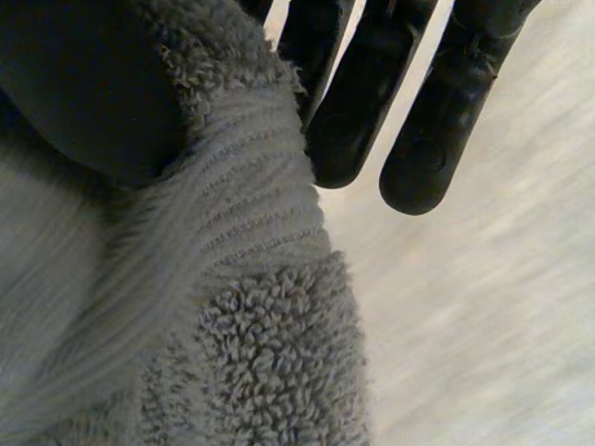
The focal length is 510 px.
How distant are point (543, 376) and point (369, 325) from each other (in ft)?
0.51

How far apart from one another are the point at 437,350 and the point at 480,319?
48 mm

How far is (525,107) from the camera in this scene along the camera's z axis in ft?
1.63

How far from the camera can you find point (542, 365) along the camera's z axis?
455 millimetres

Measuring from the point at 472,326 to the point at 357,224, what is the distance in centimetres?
14.6

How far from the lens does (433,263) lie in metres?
0.50

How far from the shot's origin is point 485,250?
1.600ft

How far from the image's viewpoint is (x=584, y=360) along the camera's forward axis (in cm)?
44.5

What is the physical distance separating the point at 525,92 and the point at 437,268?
0.19 metres

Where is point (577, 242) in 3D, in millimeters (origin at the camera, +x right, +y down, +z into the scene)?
(242, 16, 462)

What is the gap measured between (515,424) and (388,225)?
0.20 m

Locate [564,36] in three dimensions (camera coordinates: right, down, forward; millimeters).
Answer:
(253, -177, 494)

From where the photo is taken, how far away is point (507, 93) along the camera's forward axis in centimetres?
50.5

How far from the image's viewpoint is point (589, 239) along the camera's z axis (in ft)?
1.51

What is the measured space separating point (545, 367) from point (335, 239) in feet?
0.72

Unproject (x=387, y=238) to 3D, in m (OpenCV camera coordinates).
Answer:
(0.090, 0.015, 0.523)

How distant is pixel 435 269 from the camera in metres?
0.50

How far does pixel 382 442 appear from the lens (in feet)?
1.61
